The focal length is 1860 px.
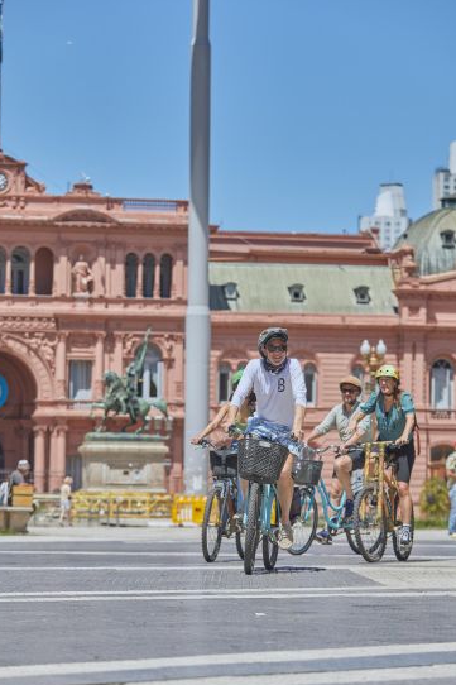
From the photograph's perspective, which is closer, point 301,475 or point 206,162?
point 301,475

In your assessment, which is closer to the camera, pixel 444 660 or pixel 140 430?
pixel 444 660

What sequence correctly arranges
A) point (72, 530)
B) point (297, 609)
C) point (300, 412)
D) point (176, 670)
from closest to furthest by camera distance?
point (176, 670)
point (297, 609)
point (300, 412)
point (72, 530)

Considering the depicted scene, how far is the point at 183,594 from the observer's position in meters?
11.8

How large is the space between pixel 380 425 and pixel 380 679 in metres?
8.37

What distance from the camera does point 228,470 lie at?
14.5m

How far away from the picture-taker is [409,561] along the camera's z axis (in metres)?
16.2

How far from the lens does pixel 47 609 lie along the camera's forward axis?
10.6 m

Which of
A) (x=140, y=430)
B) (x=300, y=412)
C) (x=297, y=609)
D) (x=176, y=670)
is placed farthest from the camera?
(x=140, y=430)

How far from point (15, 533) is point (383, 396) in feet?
37.9

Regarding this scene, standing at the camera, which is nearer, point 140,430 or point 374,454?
point 374,454

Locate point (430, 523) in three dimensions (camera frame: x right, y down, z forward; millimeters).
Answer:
(4218, 3783, 38719)

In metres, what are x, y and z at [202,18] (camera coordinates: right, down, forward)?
(-0.48, -6.10, 34.96)

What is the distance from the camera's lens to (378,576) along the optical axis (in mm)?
13728

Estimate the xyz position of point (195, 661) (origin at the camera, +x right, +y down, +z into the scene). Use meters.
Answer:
(-0.14, 1.37, 7.98)

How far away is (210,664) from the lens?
7.91 meters

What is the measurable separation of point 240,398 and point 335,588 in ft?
6.87

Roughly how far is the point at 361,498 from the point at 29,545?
5740mm

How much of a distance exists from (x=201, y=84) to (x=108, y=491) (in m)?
18.3

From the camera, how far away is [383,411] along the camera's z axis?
15795 mm

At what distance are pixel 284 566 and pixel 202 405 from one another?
21950 millimetres

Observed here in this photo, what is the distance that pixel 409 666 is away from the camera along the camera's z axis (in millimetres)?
7916

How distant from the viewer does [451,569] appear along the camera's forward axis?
1505 cm
